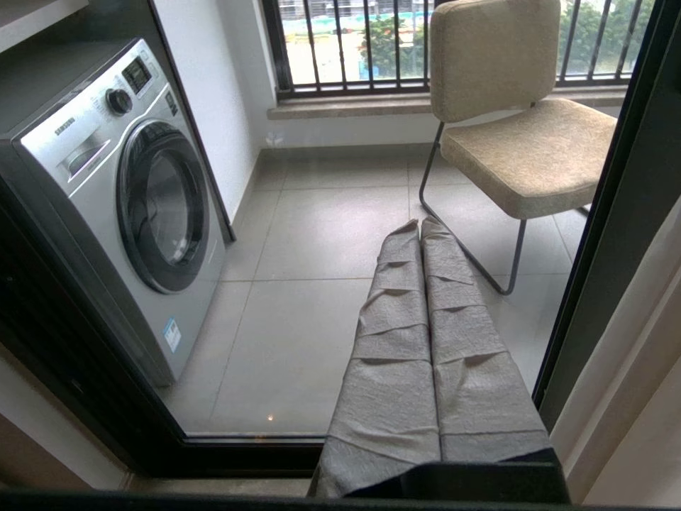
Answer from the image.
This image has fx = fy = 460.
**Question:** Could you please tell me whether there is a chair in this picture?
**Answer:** Yes, there is a chair near the window.

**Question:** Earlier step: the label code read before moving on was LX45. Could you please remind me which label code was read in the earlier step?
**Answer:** The code was LX45.

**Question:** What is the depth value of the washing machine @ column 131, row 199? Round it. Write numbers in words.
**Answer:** Four feet.

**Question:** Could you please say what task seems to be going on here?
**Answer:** Unclear; perhaps moving towards the balcony

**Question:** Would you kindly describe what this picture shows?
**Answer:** A gripper with grey, wrinkled coverings on its fingers points into a tiled balcony area with a silver front-loading washing machine on the left and a beige padded seat by a railed window.

